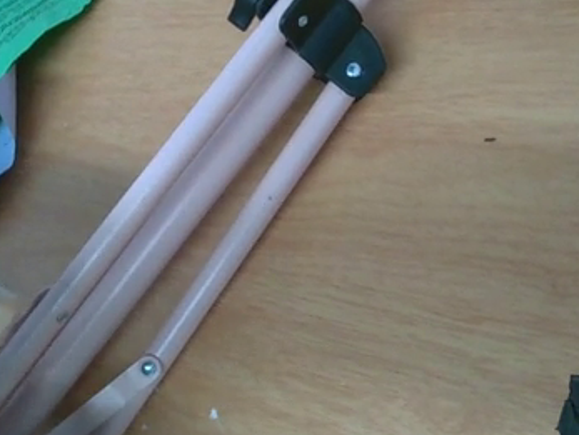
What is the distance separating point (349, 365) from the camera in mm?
255

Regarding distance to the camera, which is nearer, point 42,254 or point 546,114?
point 546,114

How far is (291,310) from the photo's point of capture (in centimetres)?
27.5

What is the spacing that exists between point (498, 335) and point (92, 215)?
223 mm

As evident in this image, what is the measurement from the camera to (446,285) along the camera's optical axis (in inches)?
9.68

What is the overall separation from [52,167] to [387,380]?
24.7cm

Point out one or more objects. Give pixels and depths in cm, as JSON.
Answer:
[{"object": "legs", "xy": [231, 167], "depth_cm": 28.3}]

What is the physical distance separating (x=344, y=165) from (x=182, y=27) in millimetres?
149

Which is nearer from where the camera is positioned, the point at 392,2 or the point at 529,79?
the point at 529,79

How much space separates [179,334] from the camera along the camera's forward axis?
0.957 ft

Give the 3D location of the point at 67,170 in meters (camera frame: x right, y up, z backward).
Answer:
(-0.131, 0.028, -0.381)

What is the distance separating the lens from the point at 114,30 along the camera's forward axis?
0.404 meters

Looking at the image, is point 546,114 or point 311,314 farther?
point 311,314

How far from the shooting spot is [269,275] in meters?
0.286

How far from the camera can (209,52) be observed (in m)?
0.352

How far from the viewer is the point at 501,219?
9.58 inches

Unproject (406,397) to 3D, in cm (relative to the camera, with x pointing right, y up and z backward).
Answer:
(4.2, -6.4, -24.0)

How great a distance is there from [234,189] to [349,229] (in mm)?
60
